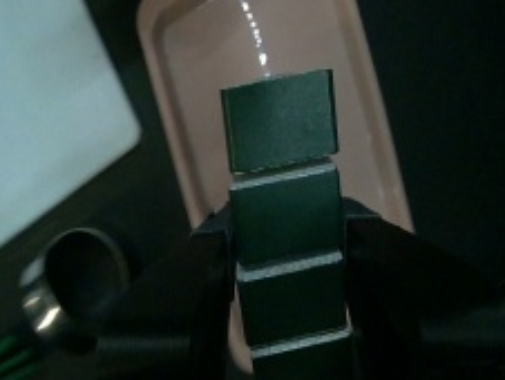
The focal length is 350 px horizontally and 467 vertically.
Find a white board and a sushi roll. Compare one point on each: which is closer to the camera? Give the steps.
White board: pixel (25, 48), depth ≈ 23.3 cm
Sushi roll: pixel (282, 128), depth ≈ 9.7 cm
Comparison: 9.7 < 23.3
Answer: sushi roll
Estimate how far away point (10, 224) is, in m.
0.236
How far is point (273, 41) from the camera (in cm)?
25.5
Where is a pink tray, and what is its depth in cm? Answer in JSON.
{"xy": [222, 3], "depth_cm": 24.9}
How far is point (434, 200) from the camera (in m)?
0.275
